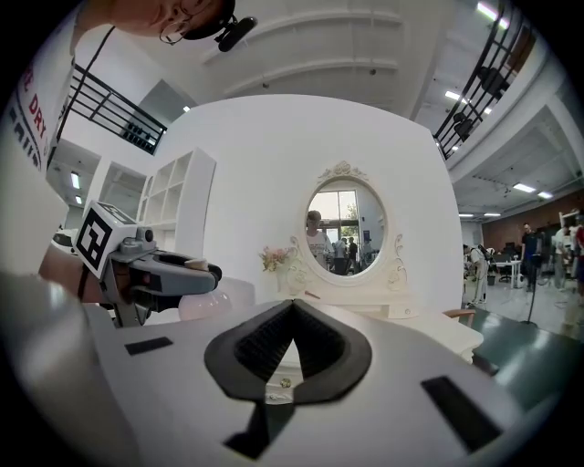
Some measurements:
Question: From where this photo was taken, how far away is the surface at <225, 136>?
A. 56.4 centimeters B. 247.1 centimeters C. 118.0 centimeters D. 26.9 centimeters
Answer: C.

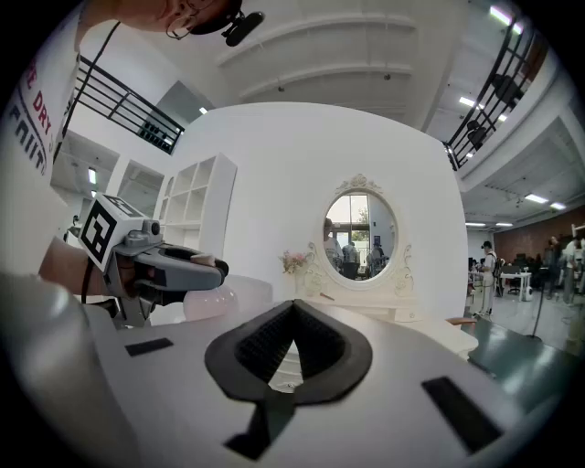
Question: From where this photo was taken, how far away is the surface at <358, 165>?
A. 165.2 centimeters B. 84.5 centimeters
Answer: B.

